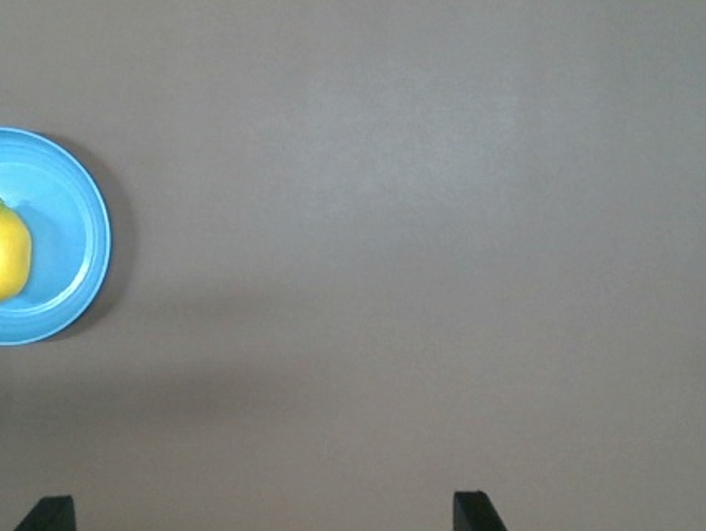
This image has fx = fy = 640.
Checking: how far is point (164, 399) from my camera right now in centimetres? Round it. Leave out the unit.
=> 61
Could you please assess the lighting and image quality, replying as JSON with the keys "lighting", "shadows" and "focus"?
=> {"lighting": "soft and uneven, with a brighter patch in the upper middle", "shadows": "soft shadows on the surface", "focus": "reasonably clear, slightly soft"}
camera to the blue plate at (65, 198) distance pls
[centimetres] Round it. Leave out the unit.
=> 58
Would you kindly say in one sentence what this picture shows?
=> The picture shows a mostly empty grey-brown surface with a partly visible blue plate holding a yellow object on the left, and two dark gripper tips at the bottom.
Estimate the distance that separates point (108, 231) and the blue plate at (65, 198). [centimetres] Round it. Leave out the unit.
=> 6
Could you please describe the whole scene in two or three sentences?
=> A plain grey-brown surface fills most of the view. At the left edge, a round blue plate holding a yellow object is partly cut off by the frame. Two dark gripper fingertips show along the bottom edge.
